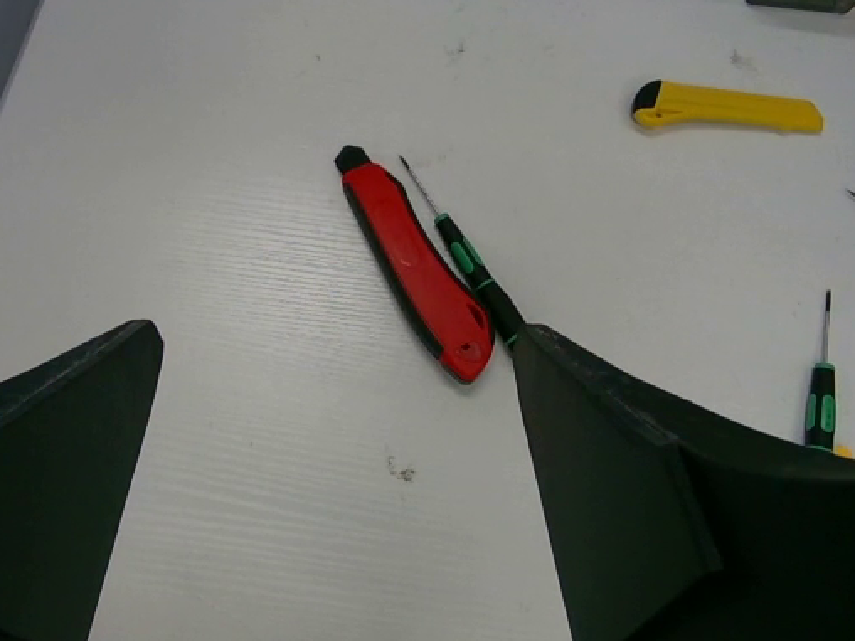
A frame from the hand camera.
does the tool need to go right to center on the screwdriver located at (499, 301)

Yes.

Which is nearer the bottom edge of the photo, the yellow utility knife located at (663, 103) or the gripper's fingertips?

The gripper's fingertips.

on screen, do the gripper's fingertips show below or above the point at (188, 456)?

Above.

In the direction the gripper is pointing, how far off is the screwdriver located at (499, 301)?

Around 130mm.

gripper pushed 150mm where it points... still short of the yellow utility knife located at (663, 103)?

Yes.

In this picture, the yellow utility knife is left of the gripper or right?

Right.

